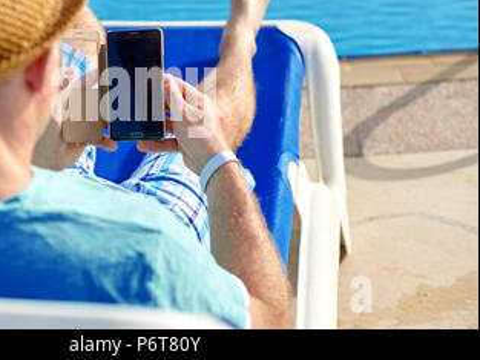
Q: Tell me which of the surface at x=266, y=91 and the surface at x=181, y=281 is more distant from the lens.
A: surface at x=266, y=91
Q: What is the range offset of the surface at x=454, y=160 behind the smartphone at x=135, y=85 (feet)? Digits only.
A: 2.3
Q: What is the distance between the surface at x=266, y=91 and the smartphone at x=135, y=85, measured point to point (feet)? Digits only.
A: 1.3
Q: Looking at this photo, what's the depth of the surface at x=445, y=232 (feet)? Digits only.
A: 6.7
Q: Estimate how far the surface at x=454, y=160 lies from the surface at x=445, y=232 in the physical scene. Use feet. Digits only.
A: 0.8
